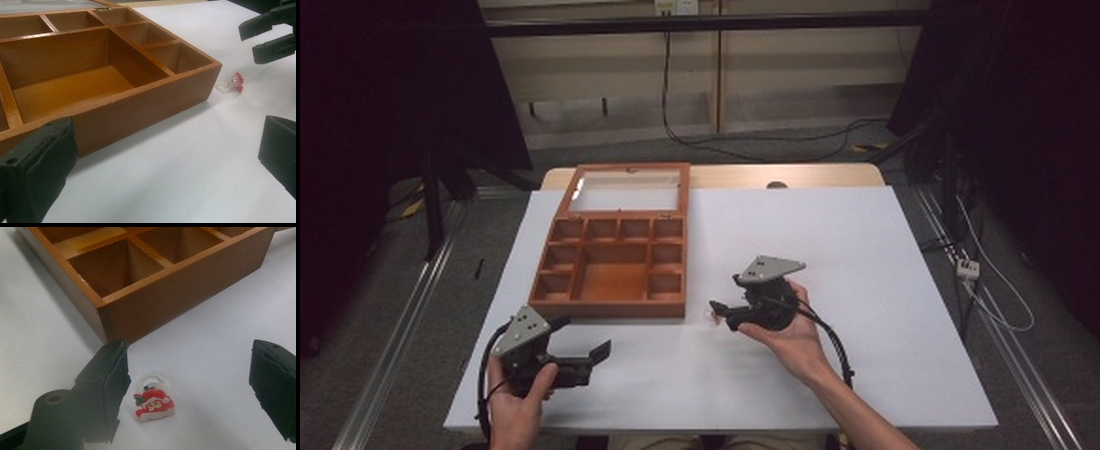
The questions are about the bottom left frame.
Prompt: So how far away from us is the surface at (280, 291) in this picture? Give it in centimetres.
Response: 21.1

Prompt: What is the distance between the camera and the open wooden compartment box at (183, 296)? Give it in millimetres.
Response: 183

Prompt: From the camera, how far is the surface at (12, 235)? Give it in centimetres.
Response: 30.9

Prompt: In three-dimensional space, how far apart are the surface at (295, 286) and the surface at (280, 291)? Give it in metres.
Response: 0.020

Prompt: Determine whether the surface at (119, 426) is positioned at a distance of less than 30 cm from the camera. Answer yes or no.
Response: yes

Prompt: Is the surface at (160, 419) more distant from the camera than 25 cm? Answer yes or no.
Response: no

